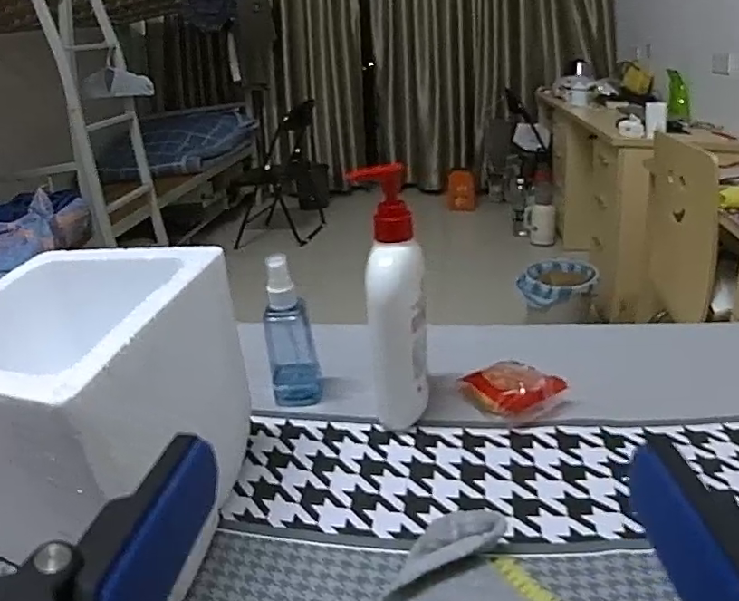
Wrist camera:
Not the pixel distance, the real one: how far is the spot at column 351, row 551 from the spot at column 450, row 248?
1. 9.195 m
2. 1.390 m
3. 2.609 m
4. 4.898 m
3. 2.609 m
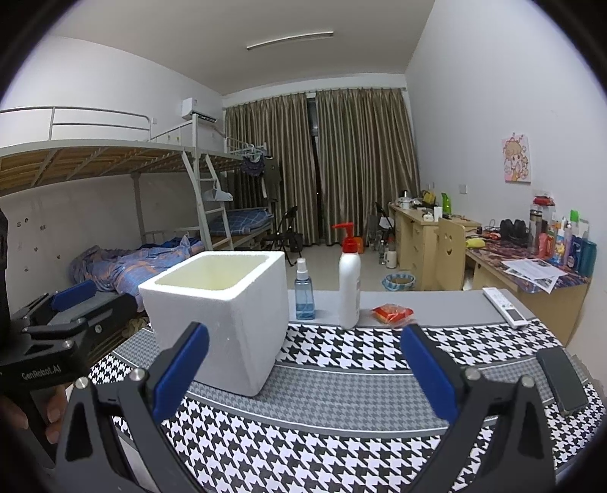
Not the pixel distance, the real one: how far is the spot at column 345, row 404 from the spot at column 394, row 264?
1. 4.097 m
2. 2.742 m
2. 2.742 m
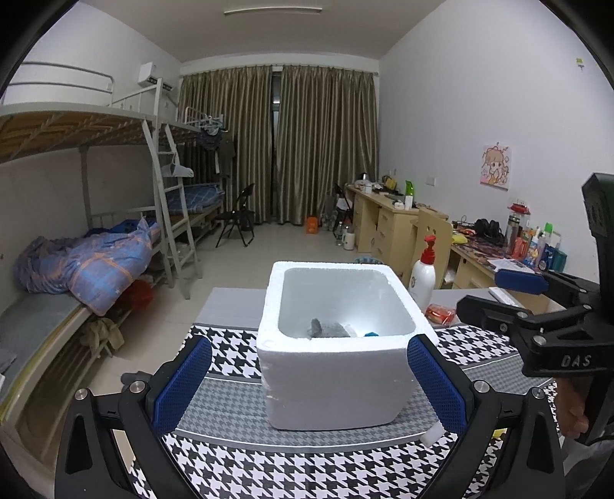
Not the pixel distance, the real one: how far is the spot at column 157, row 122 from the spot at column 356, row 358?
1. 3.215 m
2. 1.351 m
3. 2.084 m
3. 2.084 m
